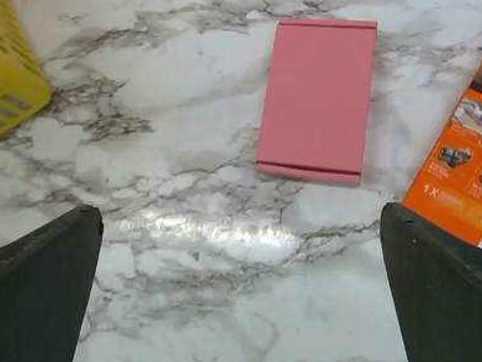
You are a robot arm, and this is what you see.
Prompt: how wide would u say the pink paper box is
(in inches) Number only.
Response: 3.1

Prompt: From end to end, how long is the pink paper box? (in inches) Number only.
Response: 5.2

